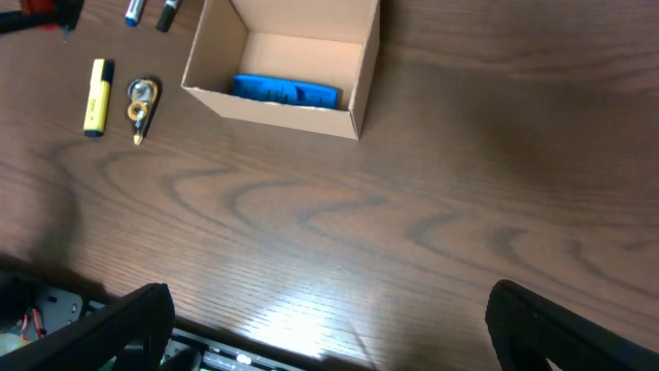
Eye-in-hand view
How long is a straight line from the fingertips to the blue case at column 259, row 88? 374mm
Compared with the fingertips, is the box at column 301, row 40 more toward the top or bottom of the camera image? top
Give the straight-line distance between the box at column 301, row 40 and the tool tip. 429mm
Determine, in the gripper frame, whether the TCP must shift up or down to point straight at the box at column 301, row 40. up
